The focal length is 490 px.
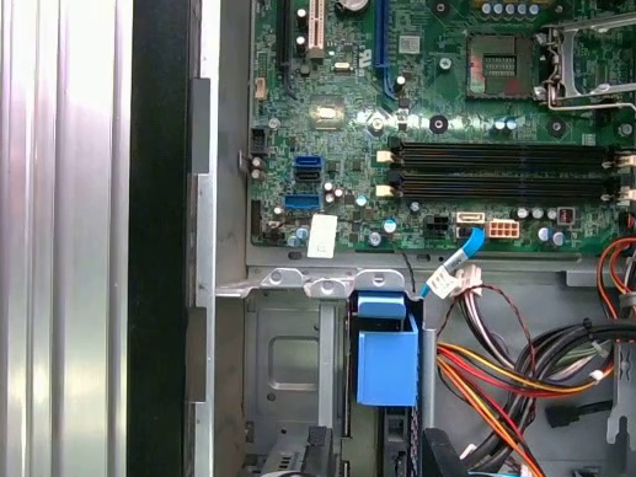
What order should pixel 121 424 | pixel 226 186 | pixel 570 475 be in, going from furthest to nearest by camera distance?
pixel 121 424, pixel 570 475, pixel 226 186

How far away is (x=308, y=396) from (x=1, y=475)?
0.734 feet

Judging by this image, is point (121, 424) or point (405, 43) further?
point (121, 424)

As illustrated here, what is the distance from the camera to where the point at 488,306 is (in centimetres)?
31.0

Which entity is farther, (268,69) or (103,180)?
(103,180)

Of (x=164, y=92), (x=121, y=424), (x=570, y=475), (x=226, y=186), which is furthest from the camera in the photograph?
(x=121, y=424)

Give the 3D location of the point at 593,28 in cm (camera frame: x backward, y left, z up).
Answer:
(-29.3, -16.9, 12.9)

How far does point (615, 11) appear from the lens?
11.87 inches

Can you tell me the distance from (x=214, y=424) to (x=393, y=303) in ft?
0.24

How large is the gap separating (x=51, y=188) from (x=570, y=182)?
34.7 centimetres

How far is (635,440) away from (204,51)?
11.33 inches

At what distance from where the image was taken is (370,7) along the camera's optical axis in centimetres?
31.7

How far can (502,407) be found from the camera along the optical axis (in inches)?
10.43

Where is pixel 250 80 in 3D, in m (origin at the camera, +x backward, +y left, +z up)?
(-0.318, 0.043, 0.101)

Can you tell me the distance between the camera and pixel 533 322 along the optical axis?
12.15 inches

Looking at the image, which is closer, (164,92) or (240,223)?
(164,92)

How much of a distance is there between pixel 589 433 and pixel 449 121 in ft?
0.75

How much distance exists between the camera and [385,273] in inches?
6.65

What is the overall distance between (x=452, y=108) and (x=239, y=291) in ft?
0.67

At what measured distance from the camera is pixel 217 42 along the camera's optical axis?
0.553ft

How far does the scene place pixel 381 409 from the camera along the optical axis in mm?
172

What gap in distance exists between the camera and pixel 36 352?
0.34 meters

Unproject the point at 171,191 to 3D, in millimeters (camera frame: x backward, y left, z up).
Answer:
(-159, 47, 15)
